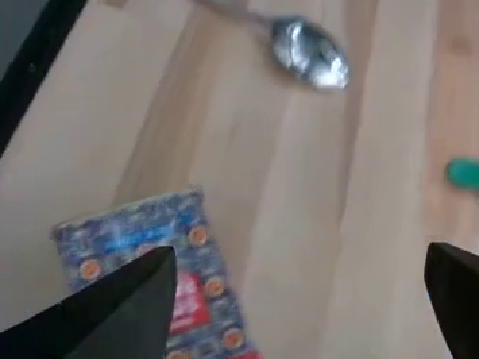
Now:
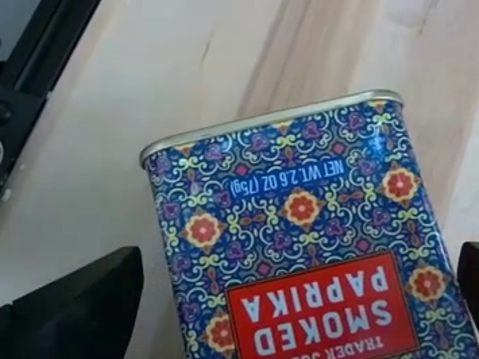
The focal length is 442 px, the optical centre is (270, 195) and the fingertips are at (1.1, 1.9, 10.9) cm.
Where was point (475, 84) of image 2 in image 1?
[261, 182]
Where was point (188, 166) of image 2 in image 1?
[80, 235]
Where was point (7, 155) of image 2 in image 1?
out of view
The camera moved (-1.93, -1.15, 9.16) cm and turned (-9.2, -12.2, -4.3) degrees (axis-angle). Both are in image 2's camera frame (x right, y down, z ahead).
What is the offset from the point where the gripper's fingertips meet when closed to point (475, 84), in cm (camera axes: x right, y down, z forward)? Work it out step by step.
Match in image 1: (261, 182)
Lens distortion: small
Without the rotation = (261, 182) rotated by (9.2, 12.2, 4.3) degrees = (361, 112)
Shift in x = 361 - 475 = -114 px
Pixels from centre = 361 - 270 = 91 px
Depth = (focal length × move right - pixels from centre × move ahead) / shift = (442 × (-1.93) - 91 × 9.16) / (-114) = (-853.06 - 833.56) / (-114) = -1686.62 / (-114) = 14.8 cm
Right of the camera = (x - centre x) × depth / focal length = (475 - 270) × 14.8 / 442 = 6.9 cm
Down from the camera = (y - centre y) × depth / focal length = (84 - 195) × 14.8 / 442 = -3.7 cm
Offset = (right, down, depth) - fingertips = (6.9, -3.7, 14.8) - (1.1, 1.9, 10.9) = (5.8, -5.6, 3.9) cm
Between the fingers? no
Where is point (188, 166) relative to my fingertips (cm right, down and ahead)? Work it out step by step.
Match in image 1: (80, 235)
Lens distortion: small
Without the rotation = (80, 235) rotated by (9.2, 12.2, 4.3) degrees = (184, 153)
Shift in y = 153 - 166 = -13 px
Pixels from centre = 153 - 195 = -42 px
Depth = (focal length × move down - pixels from centre × move ahead) / shift = (442 × (-1.15) - (-42) × 9.16) / (-13) = (-508.3 - (-384.72)) / (-13) = -123.58 / (-13) = 9.5 cm
Right of the camera = (x - centre x) × depth / focal length = (188 - 270) × 9.5 / 442 = -1.8 cm
Down from the camera = (y - centre y) × depth / focal length = (166 - 195) × 9.5 / 442 = -0.6 cm
Offset = (right, down, depth) - fingertips = (-1.8, -0.6, 9.5) - (1.1, 1.9, 10.9) = (-2.9, -2.5, -1.4) cm
Between the fingers? no
